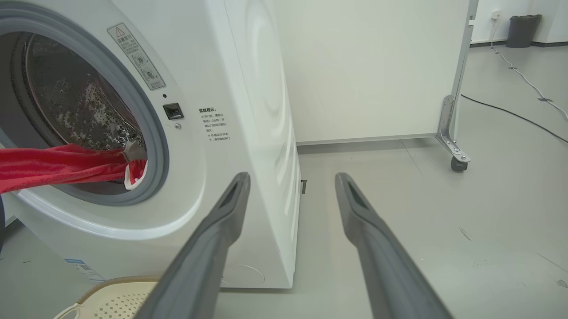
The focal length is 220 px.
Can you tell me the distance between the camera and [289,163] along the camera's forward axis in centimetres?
64.1

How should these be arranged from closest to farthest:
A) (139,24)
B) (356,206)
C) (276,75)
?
(356,206) → (139,24) → (276,75)

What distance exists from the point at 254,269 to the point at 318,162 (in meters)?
0.64

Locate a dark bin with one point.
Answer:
[523,29]

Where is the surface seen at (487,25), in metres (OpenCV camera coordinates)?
(2.418, -1.731, 2.362)

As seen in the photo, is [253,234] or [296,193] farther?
[296,193]

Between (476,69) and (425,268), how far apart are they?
2.09 m

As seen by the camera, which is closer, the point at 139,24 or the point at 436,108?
the point at 139,24

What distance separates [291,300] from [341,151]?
72.4 centimetres

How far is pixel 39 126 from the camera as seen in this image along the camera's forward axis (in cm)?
41.5

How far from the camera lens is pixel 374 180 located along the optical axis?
0.84 metres

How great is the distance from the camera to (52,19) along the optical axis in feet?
0.81

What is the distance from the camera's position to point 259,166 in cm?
33.8

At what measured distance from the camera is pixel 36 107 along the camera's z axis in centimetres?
41.1

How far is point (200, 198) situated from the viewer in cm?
36.3

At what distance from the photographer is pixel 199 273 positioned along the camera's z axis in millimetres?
62

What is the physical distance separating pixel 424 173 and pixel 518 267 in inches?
16.05

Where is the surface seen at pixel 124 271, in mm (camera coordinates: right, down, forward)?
(-404, 254, 547)

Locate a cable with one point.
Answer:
[530,85]
